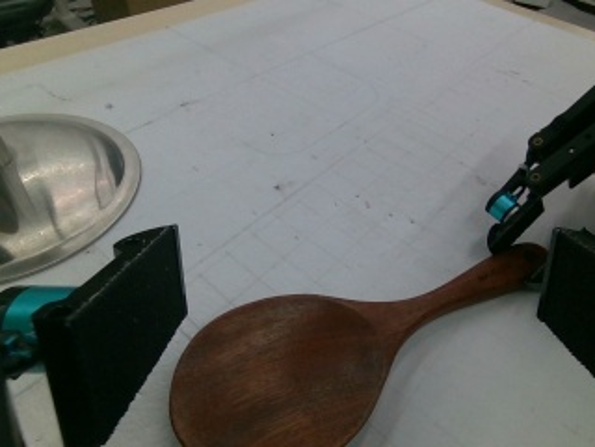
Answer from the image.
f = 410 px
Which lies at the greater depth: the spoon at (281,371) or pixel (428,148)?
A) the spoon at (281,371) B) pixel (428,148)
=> B) pixel (428,148)
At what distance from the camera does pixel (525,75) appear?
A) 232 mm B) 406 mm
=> B) 406 mm
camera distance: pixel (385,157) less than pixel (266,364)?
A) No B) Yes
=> A) No
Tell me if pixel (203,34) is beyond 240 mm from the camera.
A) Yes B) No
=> A) Yes
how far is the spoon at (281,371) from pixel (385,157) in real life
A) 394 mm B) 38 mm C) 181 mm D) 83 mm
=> C) 181 mm
